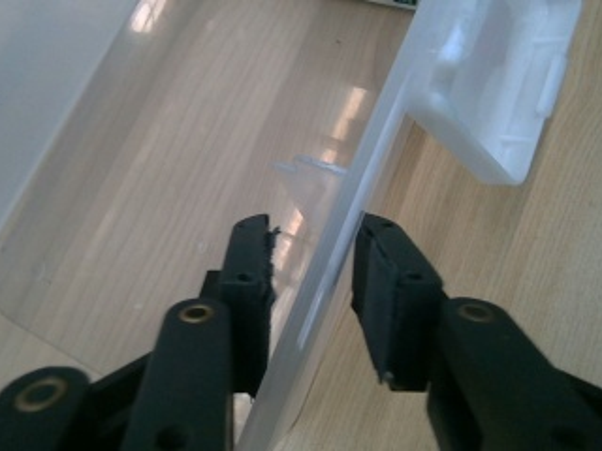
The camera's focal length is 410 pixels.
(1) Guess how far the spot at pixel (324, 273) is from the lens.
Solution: Roughly 9.0 centimetres from the viewpoint.
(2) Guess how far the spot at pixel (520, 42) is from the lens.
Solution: Roughly 13.0 centimetres from the viewpoint.
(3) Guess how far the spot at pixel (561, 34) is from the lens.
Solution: Roughly 13.4 centimetres from the viewpoint.
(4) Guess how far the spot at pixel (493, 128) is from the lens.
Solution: Roughly 12.5 centimetres from the viewpoint.
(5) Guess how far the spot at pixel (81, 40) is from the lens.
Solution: Roughly 23.7 centimetres from the viewpoint.
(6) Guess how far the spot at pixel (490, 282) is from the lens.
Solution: Roughly 16.7 centimetres from the viewpoint.
